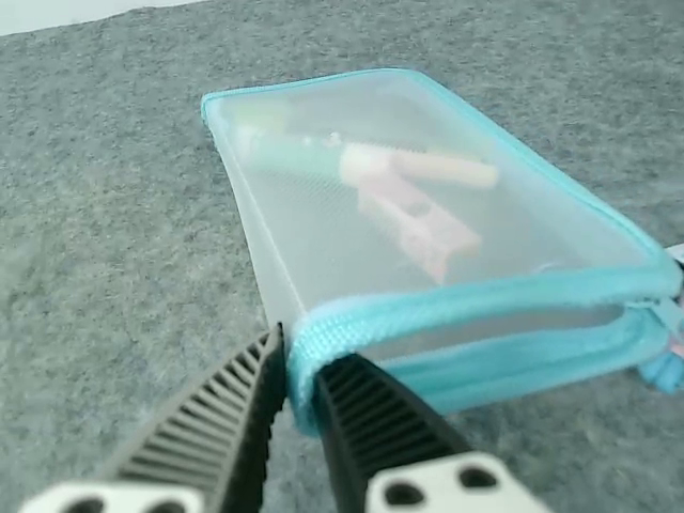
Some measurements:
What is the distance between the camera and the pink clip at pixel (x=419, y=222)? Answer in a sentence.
The pink clip at pixel (x=419, y=222) lies at roughly 7.8 inches from the camera.

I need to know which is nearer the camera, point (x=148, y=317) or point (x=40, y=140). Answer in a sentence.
Checking point (x=148, y=317) against point (x=40, y=140), the one with less depth is point (x=148, y=317).

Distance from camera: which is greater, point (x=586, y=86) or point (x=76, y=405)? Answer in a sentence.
Between point (x=586, y=86) and point (x=76, y=405), the object deeper in the scene is point (x=586, y=86).

